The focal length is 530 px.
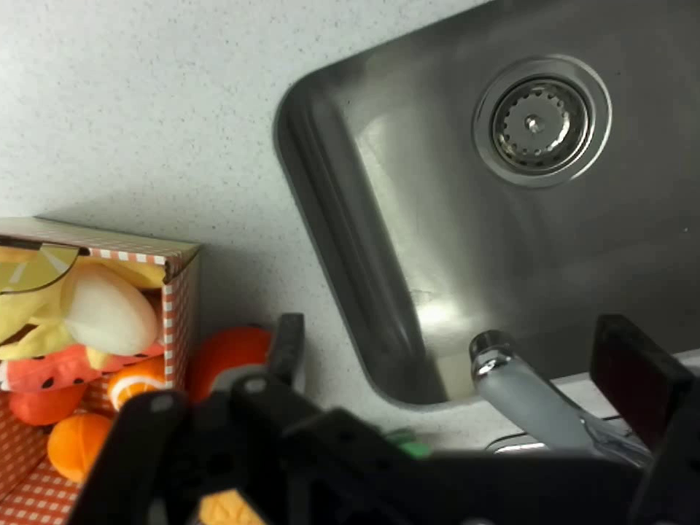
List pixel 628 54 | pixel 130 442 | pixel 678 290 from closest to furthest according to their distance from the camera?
pixel 130 442 → pixel 628 54 → pixel 678 290

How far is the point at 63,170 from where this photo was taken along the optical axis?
392 mm

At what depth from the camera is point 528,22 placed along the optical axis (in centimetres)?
45.6

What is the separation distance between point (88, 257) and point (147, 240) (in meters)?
0.047

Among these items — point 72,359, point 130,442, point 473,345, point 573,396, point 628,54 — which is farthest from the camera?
point 628,54

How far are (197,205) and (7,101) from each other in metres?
0.153

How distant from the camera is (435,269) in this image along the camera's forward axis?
530 mm

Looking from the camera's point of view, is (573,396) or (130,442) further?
(573,396)

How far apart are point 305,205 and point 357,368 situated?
0.432 feet

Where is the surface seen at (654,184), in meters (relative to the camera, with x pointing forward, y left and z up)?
(0.486, -0.274, 0.070)

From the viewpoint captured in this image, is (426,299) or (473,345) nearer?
(473,345)

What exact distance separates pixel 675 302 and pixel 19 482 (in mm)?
598

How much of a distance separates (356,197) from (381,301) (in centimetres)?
10.5

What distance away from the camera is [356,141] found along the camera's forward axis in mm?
488

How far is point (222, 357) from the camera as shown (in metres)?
0.355

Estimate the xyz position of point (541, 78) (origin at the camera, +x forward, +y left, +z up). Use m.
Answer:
(0.480, -0.170, 0.164)

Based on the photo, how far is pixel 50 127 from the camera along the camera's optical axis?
0.382 metres

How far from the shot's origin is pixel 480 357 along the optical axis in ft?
0.807

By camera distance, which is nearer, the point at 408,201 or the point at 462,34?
the point at 462,34

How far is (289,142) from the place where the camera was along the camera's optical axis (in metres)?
0.411

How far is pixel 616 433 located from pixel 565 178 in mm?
280

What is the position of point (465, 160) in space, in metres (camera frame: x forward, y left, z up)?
(0.498, -0.107, 0.094)

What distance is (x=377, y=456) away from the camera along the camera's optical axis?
0.087 meters
